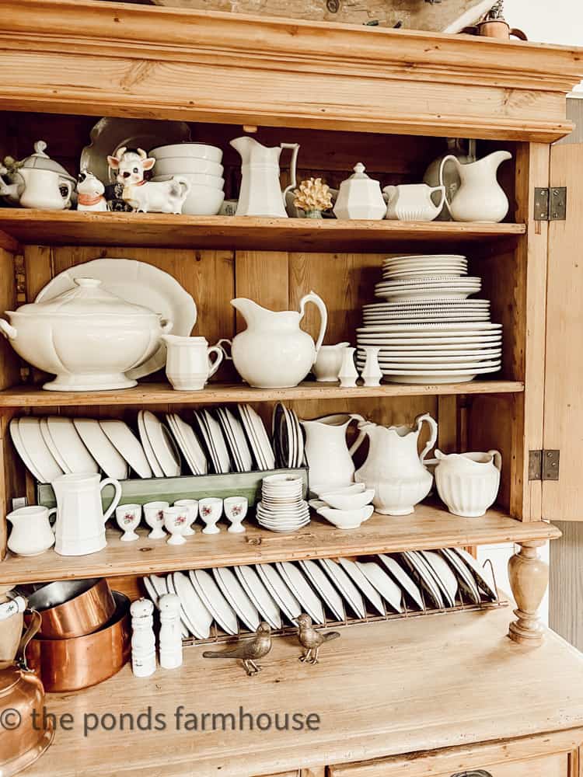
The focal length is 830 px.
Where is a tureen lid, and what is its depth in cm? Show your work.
Pixel: (85, 301)
Edge pixels: (19, 308), (152, 311)
Size in pixels = sqrt((152 - 19)^2 + (311 - 308)^2) = 133 px
Actual size: about 25.5 cm
Depth = focal length * actual size / size in pixels = 830 * 25.5 / 133 = 159.1 cm
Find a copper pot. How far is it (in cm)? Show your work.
Pixel: (84, 653)
Edge pixels: (40, 677), (130, 628)
Size in pixels = sqrt((130 - 40)^2 + (677 - 628)^2) = 102 px
Actual size: about 20.1 cm
Depth = focal length * actual size / size in pixels = 830 * 20.1 / 102 = 163.6 cm
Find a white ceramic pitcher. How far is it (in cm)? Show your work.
Pixel: (397, 465)
Edge pixels: (391, 514), (402, 426)
Size in pixels = sqrt((402 - 391)^2 + (514 - 426)^2) = 89 px
Actual size: about 19.0 cm
Depth = focal length * actual size / size in pixels = 830 * 19.0 / 89 = 177.2 cm
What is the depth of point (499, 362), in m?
1.73
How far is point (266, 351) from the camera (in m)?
1.62
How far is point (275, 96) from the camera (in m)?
1.52
